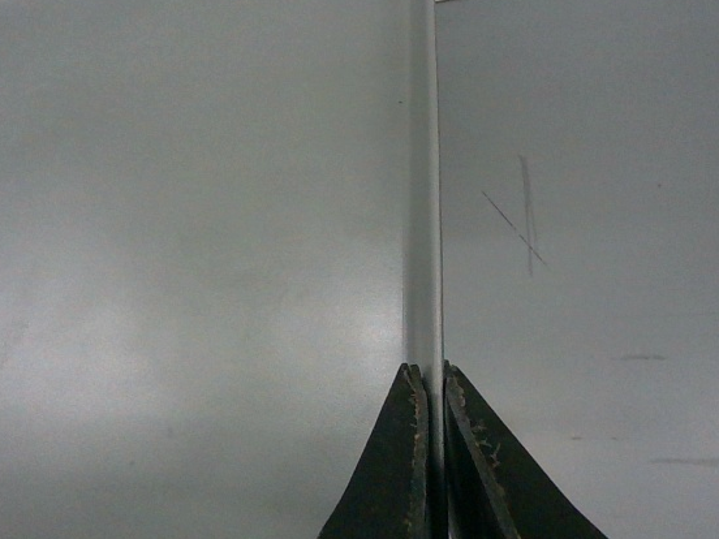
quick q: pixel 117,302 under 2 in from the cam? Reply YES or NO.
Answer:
NO.
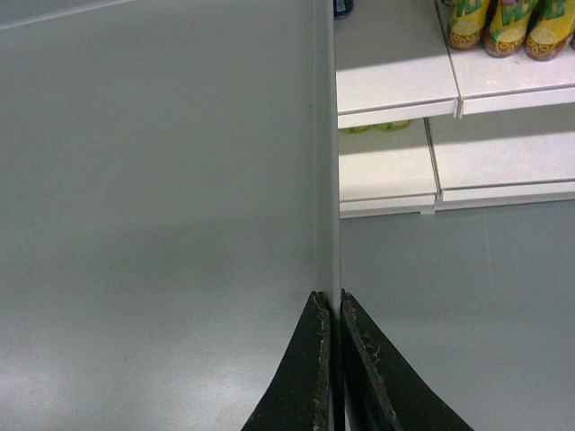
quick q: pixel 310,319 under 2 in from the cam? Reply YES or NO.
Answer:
NO.
